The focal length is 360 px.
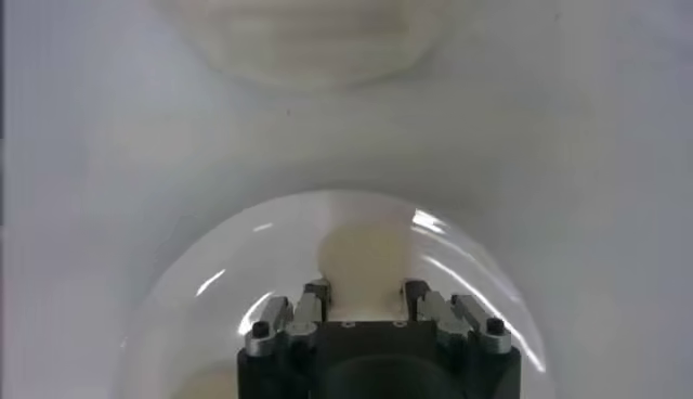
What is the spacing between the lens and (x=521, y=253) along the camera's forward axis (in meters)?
0.289

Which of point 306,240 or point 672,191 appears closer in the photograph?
point 306,240

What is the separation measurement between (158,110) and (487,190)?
0.271 metres

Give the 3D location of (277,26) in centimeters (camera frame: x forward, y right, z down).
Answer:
(28.6, -5.8, -14.4)

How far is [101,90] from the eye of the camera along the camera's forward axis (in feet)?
0.914

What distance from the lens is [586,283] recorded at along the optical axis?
0.954ft

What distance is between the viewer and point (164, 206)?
10.89 inches

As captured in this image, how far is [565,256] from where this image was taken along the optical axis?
0.291m

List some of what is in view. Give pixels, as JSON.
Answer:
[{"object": "cream-white round steamed bun", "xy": [364, 252]}]

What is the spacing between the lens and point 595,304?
290 millimetres

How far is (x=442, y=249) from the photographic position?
26.9 cm

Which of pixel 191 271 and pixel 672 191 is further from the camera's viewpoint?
pixel 672 191

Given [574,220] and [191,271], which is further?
[574,220]

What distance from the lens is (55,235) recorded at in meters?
0.272

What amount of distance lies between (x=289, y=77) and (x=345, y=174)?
9.0cm

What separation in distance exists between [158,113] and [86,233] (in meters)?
0.109

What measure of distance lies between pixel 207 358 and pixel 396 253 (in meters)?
0.164

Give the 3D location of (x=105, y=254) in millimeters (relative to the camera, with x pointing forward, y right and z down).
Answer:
(273, -189, 37)
